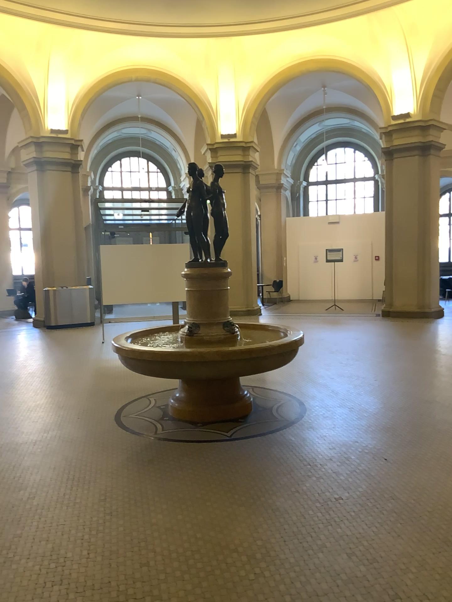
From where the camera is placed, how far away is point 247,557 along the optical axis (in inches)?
102

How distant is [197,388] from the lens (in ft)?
16.0

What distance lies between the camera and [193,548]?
8.85 ft

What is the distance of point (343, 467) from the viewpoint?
364 cm

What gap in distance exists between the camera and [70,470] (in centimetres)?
371

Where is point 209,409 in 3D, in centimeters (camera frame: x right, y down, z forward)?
(-15, 112, 485)

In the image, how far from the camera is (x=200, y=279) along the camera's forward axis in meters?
4.95

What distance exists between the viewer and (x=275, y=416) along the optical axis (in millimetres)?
4836

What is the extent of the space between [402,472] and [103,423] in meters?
2.71

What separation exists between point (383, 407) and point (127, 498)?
2743 mm

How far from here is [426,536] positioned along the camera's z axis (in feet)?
9.02

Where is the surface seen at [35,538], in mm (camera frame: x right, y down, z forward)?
(-1076, 1387, 2832)

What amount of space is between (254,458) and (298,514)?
0.90 meters

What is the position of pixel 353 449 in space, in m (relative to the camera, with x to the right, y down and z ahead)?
(1.02, 1.23, 3.98)

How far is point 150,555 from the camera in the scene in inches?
104

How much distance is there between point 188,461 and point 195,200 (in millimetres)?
2464
